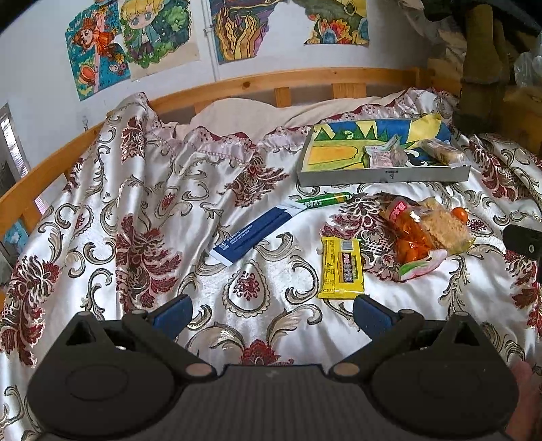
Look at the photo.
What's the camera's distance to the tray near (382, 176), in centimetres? about 42.6 cm
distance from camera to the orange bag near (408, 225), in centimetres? about 30.3 cm
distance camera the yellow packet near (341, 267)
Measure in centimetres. about 30.5 cm
